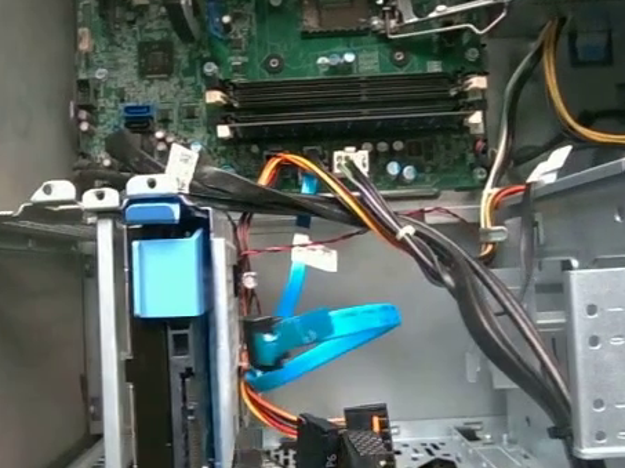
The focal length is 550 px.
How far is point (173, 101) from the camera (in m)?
0.33
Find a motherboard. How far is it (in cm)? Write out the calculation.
Position in the image: (239, 42)
Edges: (77, 50), (482, 50)
Size in pixels = 482 − 77 = 405 px
Physical size ≈ 24.2 cm
Distance from the camera = focal length × physical size / size in pixels = 550 × 24.2 / 405 = 32.9 cm
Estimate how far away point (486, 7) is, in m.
0.30
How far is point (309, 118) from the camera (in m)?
0.32
